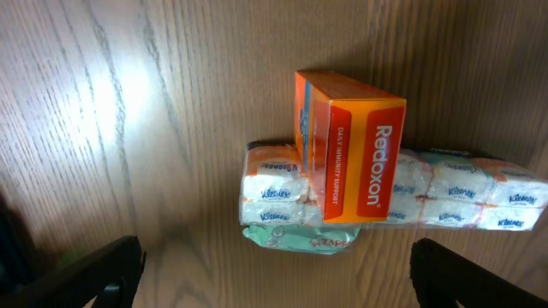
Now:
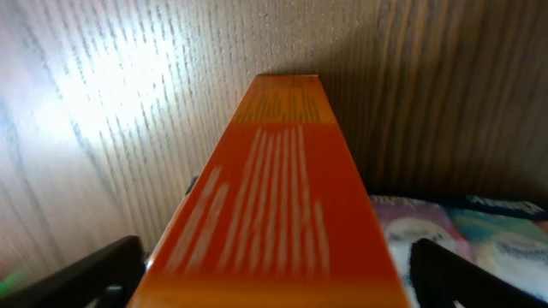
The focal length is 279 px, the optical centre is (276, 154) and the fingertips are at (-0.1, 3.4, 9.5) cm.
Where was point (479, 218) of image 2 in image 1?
[435, 155]
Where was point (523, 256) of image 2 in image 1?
[458, 168]
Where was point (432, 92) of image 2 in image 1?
[401, 81]
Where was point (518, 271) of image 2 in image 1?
[455, 174]
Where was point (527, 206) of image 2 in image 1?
[463, 152]
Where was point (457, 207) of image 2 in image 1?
[423, 151]
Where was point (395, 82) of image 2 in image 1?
[379, 75]
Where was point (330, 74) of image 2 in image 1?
[342, 70]
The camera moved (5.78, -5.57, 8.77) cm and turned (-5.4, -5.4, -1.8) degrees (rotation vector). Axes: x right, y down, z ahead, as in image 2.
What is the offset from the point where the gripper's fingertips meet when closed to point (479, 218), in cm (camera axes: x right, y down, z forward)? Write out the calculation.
In image 1: (435, 155)
Lens distortion: small
Corrected for the turn = (435, 155) rotated by (5.4, 5.4, 1.8) degrees = (473, 134)
Parallax in y = 134 − 218 = -84 px
Pixels from centre = 134 − 154 = -20 px
Depth = (focal length × move down − pixels from centre × move ahead) ÷ parallax = (279 × (-5.57) − (-20) × 8.77) ÷ (-84) = (-1554.03 − (-175.4)) ÷ (-84) = -1378.63 ÷ (-84) = 16.4 cm
Right of the camera ≈ 12.1 cm
Down from the camera ≈ 3.8 cm
Offset = (right, down, depth) − fingertips = (12.1, 3.8, 16.4) − (-0.1, 3.4, 9.5) = (12.2, 0.4, 6.9) cm
Between the fingers? no
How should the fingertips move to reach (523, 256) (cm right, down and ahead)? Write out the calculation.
In image 1: (458, 168)
Lens distortion: small
Corrected for the turn = (458, 168) rotated by (5.4, 5.4, 1.8) degrees = (498, 148)
Parallax in y = 148 − 256 = -108 px
Pixels from centre = 148 − 154 = -6 px
Depth = (focal length × move down − pixels from centre × move ahead) ÷ parallax = (279 × (-5.57) − (-6) × 8.77) ÷ (-108) = (-1554.03 − (-52.62)) ÷ (-108) = -1501.41 ÷ (-108) = 13.9 cm
Right of the camera ≈ 12.5 cm
Down from the camera ≈ 5.1 cm
Offset = (right, down, depth) − fingertips = (12.5, 5.1, 13.9) − (-0.1, 3.4, 9.5) = (12.6, 1.7, 4.4) cm
Between the fingers? no
